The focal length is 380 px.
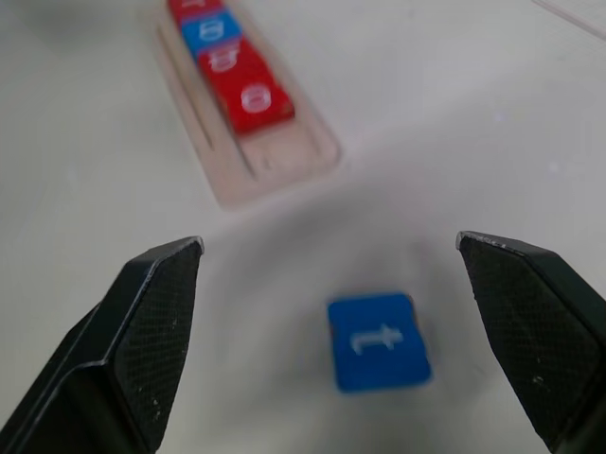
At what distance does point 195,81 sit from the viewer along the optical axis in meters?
0.200

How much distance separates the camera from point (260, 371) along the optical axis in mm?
121

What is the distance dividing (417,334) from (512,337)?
0.043 meters

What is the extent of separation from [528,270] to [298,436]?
0.079 m

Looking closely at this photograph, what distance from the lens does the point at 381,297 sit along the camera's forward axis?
0.130 metres

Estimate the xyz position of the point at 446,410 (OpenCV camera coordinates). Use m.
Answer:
(0.042, 0.052, 0.104)

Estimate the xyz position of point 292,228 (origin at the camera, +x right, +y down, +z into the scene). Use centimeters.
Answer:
(-0.2, 0.1, 15.4)

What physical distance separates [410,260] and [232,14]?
180mm

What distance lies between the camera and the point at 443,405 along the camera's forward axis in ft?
0.345

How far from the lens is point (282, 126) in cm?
18.1

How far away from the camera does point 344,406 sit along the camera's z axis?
0.113 metres

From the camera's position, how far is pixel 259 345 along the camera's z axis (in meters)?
0.126

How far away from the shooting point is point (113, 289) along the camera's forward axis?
0.223ft

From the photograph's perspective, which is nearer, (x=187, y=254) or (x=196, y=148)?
(x=187, y=254)

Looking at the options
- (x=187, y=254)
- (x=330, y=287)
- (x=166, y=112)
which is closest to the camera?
(x=187, y=254)

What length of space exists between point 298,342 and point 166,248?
0.061 m

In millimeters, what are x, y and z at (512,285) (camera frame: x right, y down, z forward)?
(45, 12, 77)

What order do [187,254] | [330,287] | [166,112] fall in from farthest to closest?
[166,112] > [330,287] > [187,254]

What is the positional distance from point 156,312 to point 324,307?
0.073 metres

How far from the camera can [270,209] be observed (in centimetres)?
15.9

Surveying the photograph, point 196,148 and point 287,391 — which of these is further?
point 196,148

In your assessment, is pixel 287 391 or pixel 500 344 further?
pixel 287 391
